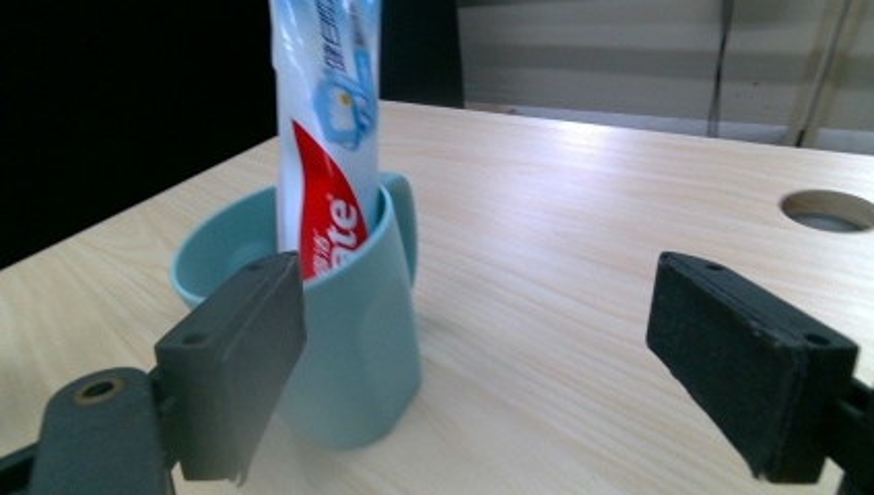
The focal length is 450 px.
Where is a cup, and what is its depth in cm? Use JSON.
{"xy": [355, 376], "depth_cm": 18.4}
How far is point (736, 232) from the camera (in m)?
0.272
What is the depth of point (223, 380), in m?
0.064
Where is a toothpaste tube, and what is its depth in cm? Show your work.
Location: (326, 29)
Edge pixels: (279, 139), (376, 139)
Apparent span = 376 - 279 = 97 px
True span ≈ 3.7 cm
Depth = focal length × true span / apparent span = 450 × 3.7 / 97 = 17.2 cm
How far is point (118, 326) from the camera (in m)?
0.307
